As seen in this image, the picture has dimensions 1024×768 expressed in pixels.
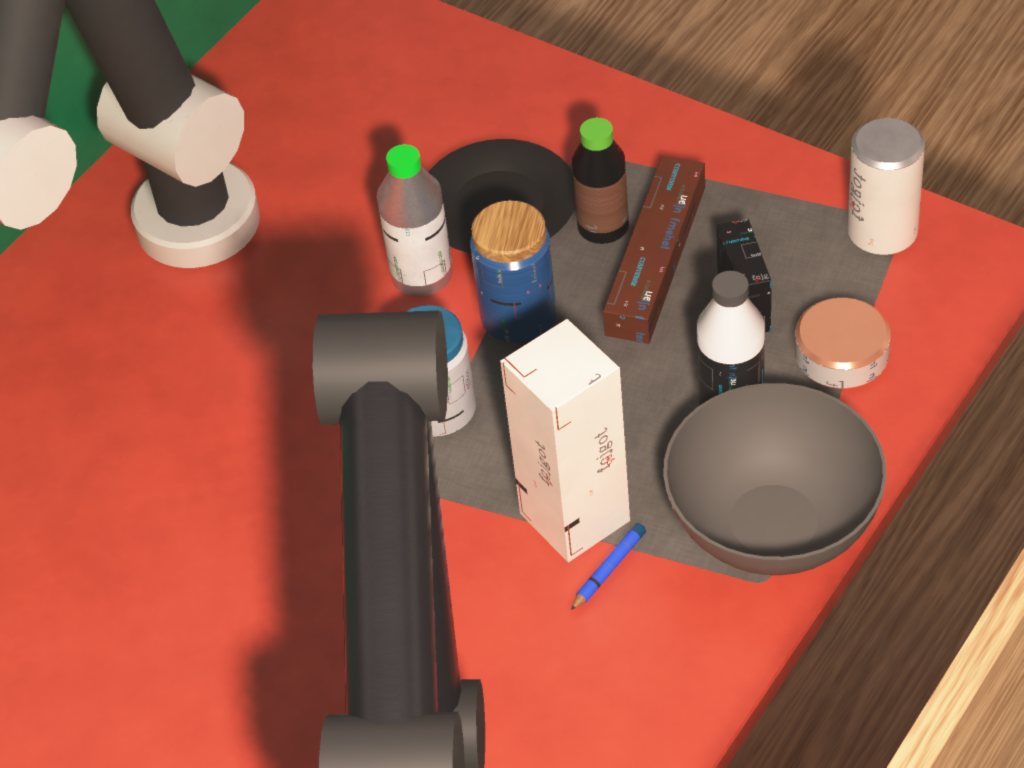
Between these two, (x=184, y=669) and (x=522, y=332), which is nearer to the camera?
(x=184, y=669)

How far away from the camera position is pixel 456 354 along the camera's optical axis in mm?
2029

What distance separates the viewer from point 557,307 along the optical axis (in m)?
2.185

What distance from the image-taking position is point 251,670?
1.956 meters

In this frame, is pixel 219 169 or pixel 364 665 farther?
pixel 219 169

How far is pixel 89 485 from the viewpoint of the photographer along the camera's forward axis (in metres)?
2.095

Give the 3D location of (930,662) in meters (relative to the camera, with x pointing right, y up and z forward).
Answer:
(0.480, -0.320, 2.677)

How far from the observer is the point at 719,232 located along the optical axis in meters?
2.133

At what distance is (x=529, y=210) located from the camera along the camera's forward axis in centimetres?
209.4

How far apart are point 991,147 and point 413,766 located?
2.020m

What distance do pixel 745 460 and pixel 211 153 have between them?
0.575 metres

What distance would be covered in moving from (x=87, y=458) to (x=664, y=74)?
4.751 ft

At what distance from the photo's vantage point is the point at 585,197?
218.8 centimetres

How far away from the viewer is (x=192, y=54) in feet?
7.968

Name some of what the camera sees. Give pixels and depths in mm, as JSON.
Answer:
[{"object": "can", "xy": [885, 186], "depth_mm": 2118}, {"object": "bottle", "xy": [600, 184], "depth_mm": 2169}]

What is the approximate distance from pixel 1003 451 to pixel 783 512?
0.926 metres

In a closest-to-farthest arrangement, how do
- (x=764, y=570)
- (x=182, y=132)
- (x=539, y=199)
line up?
1. (x=764, y=570)
2. (x=182, y=132)
3. (x=539, y=199)

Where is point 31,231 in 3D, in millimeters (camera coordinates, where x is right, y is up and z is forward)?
(-474, 151, 2304)
